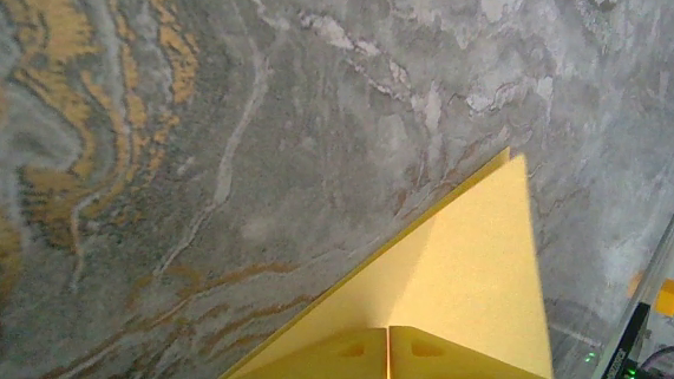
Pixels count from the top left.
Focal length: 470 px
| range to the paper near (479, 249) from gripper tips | 0.048 m |
